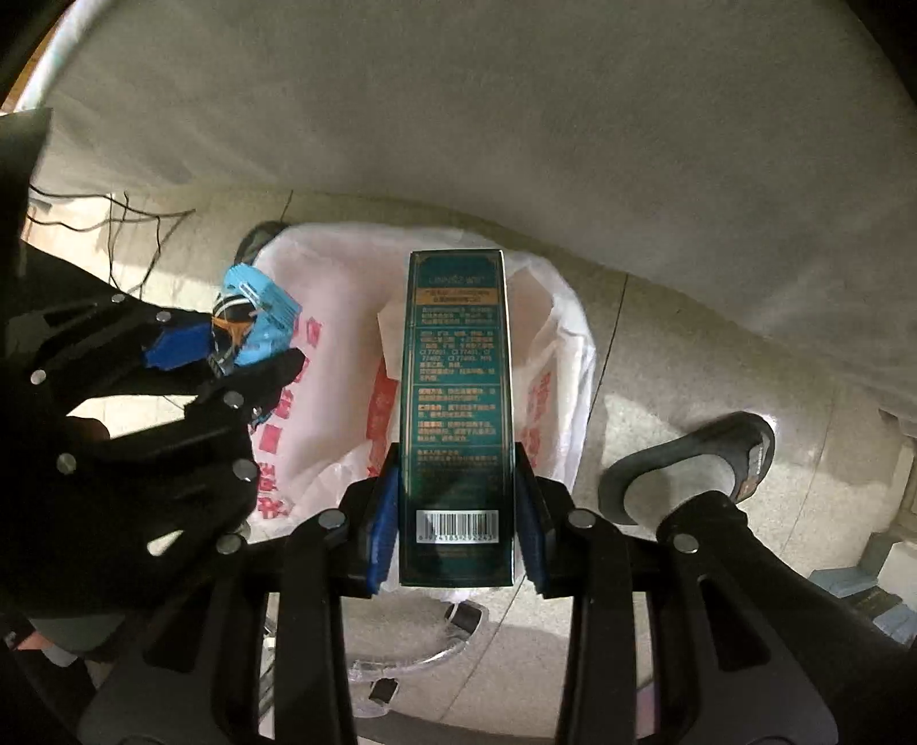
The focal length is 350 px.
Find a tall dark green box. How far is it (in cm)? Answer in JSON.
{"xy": [457, 526], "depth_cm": 9.9}
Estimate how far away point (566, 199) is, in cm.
15.1
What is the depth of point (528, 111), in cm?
9.3
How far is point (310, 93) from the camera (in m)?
0.102
